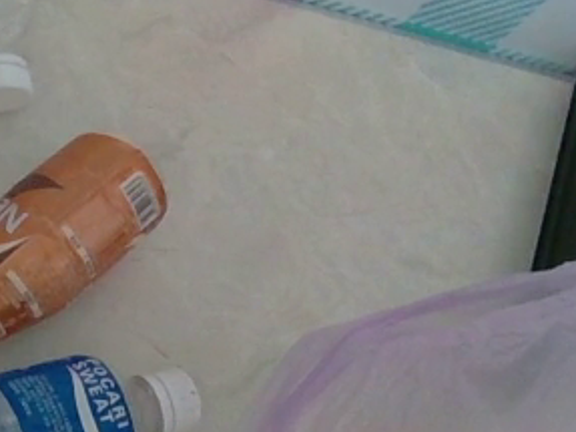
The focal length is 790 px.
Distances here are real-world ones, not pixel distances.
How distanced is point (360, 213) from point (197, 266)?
12.6 cm

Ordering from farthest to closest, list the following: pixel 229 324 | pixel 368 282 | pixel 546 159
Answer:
pixel 546 159 > pixel 368 282 > pixel 229 324

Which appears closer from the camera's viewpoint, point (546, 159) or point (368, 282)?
point (368, 282)

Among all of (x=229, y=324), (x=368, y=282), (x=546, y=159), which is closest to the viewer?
(x=229, y=324)

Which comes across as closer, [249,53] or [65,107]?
[65,107]

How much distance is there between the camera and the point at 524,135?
63.4 centimetres

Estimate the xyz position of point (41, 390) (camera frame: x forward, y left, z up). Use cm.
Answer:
(29.7, 9.7, -6.9)

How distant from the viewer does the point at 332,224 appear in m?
0.497

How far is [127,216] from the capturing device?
0.355 metres

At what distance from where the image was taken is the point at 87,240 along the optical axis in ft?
1.120

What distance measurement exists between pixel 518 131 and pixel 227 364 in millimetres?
326

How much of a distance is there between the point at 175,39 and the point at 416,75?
191 millimetres

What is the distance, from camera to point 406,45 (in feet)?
1.996

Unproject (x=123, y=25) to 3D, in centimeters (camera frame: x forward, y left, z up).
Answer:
(48.0, 10.0, 11.5)

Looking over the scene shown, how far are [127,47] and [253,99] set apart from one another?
86mm

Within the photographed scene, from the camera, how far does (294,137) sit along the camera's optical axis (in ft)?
1.681

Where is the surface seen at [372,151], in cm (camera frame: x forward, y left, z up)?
(54.4, -5.4, 4.1)

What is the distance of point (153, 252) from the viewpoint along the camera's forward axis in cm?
42.2

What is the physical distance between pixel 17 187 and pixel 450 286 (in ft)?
0.967

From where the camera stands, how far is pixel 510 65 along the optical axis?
0.668 m

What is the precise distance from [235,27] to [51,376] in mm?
297

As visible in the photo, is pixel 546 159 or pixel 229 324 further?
pixel 546 159

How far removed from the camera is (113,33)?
0.473 metres
